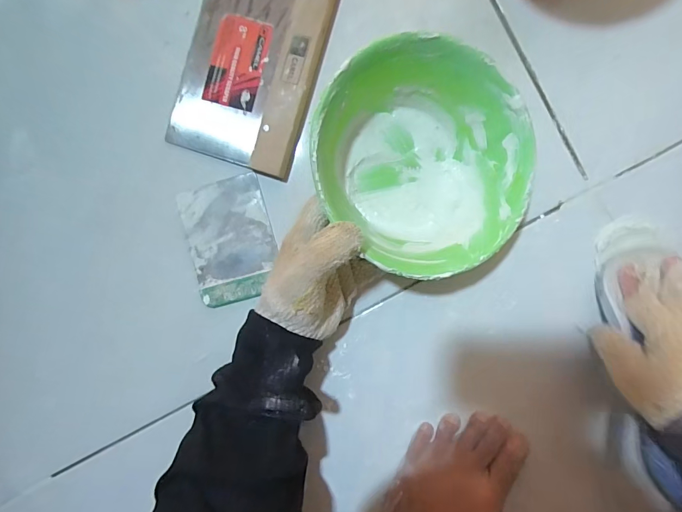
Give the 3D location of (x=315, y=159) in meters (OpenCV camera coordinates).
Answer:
(-0.017, -0.063, 0.259)

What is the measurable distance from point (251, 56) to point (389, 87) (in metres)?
0.133

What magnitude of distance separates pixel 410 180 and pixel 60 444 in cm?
47.3

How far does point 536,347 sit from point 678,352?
0.377 ft

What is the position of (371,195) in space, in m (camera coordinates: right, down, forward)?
(0.025, -0.051, 0.331)

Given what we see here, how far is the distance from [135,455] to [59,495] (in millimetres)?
81

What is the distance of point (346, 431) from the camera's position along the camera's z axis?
366mm

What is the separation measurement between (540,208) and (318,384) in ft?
0.839

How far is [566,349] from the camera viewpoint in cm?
36.1

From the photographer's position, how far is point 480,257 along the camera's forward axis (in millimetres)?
292

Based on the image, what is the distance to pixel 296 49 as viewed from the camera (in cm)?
33.8

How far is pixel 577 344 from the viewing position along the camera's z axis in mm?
359

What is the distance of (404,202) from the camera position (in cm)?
33.5

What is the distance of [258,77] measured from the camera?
1.144 ft

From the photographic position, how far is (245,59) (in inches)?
13.75

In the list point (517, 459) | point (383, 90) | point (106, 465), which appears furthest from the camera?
point (106, 465)

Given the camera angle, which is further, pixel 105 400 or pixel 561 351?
pixel 105 400

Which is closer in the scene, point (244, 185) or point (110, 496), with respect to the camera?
point (244, 185)

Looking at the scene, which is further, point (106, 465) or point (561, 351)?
point (106, 465)

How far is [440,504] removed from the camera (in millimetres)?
332

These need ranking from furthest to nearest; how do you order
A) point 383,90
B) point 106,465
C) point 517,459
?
point 106,465, point 517,459, point 383,90

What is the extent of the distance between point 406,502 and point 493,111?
13.15 inches

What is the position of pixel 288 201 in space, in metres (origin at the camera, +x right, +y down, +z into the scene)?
(-0.049, -0.050, 0.363)
